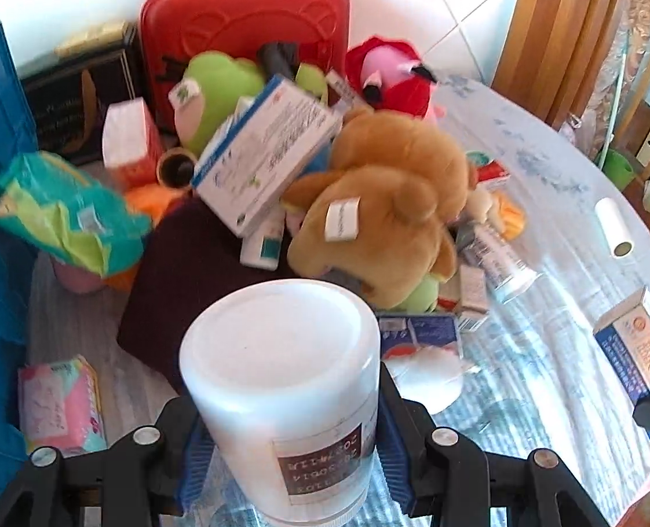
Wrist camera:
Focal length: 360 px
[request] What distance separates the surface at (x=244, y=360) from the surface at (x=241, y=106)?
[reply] As the crow flies, the surface at (x=244, y=360) to the surface at (x=241, y=106) is 30.8cm.
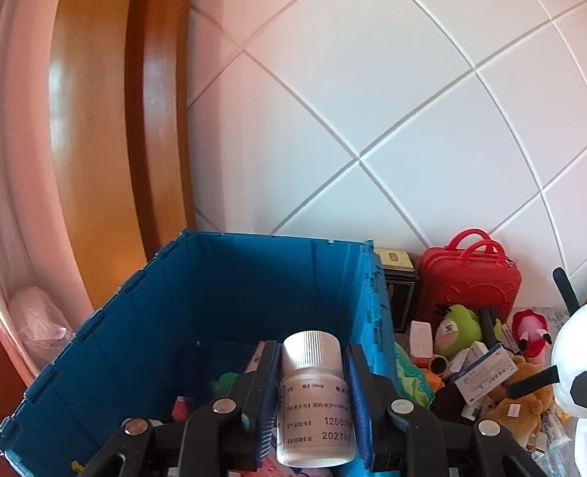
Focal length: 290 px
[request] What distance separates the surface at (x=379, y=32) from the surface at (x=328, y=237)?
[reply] As the crow flies, the surface at (x=379, y=32) to the surface at (x=328, y=237) is 58.5cm.
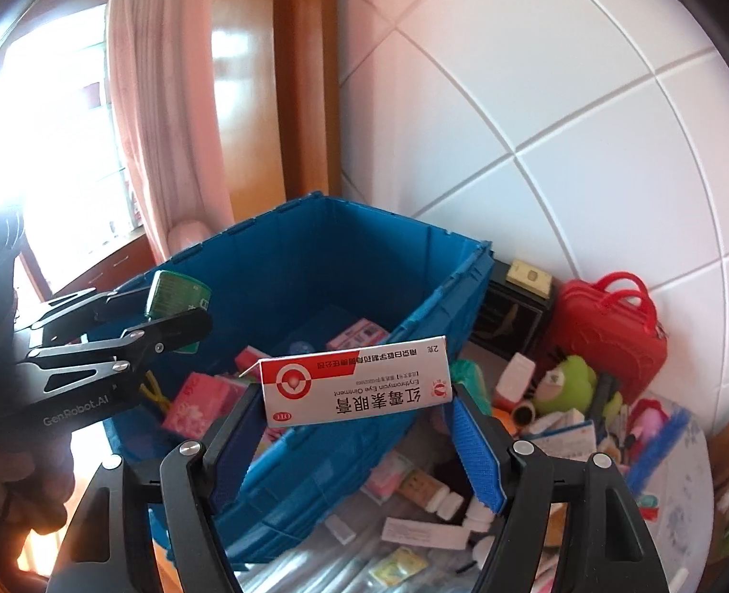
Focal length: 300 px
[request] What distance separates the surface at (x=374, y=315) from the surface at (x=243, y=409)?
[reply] As the crow flies, the surface at (x=374, y=315) to the surface at (x=243, y=409) is 60.2cm.
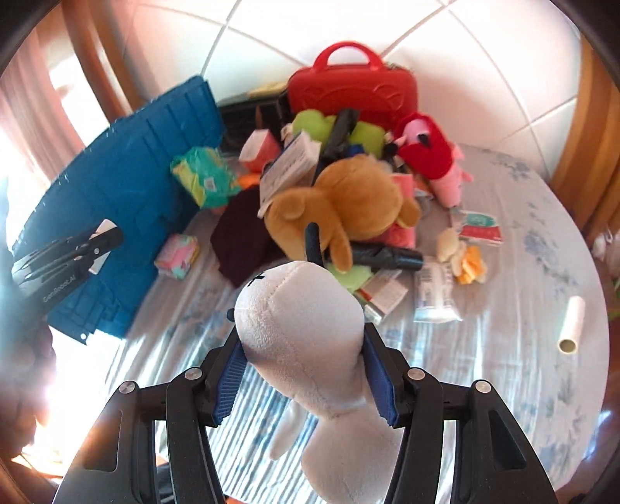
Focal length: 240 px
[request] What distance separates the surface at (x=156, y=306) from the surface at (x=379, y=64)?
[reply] As the crow flies, the surface at (x=156, y=306) to the surface at (x=379, y=64) is 68.5cm.
